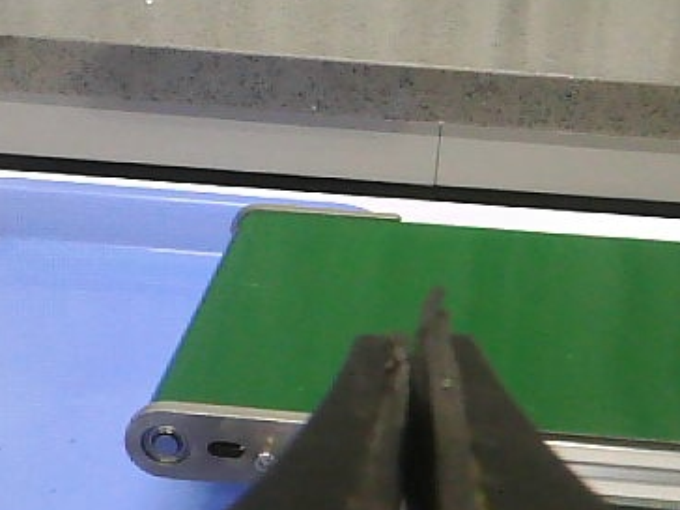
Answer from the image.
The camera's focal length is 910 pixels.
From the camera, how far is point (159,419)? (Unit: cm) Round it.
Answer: 31
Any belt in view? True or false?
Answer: True
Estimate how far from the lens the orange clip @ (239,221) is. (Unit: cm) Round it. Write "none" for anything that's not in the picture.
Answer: none
